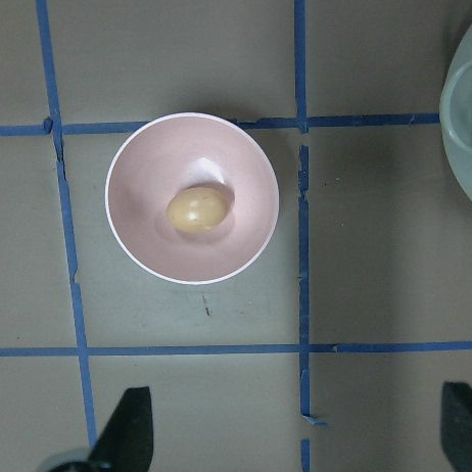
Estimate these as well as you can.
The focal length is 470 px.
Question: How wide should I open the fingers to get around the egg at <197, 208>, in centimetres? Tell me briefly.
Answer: Side to side, the width of the egg at <197, 208> is about 6 centimetres.

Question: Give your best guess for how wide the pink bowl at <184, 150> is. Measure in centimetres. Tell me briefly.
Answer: The true width of the pink bowl at <184, 150> is 15 centimetres.

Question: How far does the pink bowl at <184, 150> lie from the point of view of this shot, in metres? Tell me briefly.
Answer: Seen from the camera, the pink bowl at <184, 150> lies at a depth of 0.45 metres.

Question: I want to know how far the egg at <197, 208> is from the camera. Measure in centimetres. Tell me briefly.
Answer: The egg at <197, 208> lies at roughly 43 centimetres from the camera.

